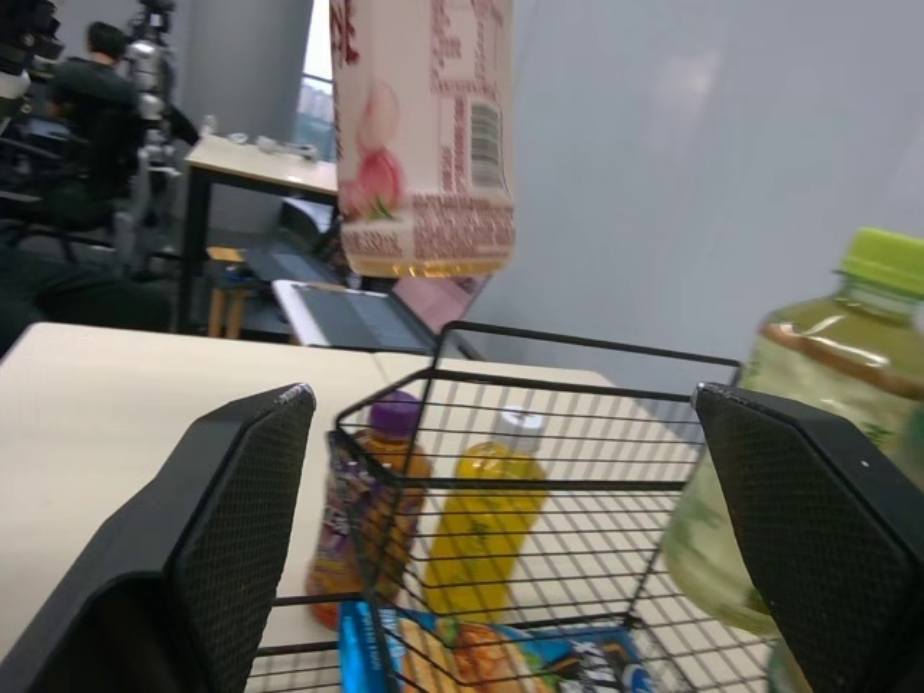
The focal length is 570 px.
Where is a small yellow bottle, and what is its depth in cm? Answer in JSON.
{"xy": [485, 523], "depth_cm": 33.2}
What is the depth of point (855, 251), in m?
0.186
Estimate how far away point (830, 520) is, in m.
0.067
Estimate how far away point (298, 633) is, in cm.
33.5
